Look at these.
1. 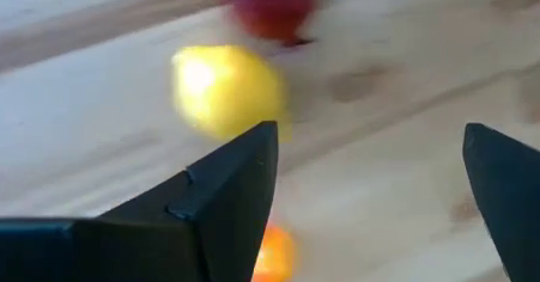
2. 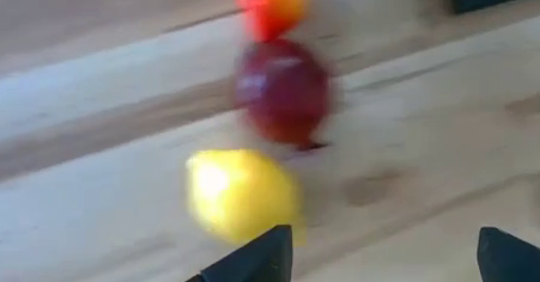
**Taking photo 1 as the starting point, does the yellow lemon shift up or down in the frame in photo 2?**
down

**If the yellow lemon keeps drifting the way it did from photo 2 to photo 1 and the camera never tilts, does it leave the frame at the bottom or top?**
top

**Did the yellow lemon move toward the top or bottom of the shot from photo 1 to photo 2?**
bottom

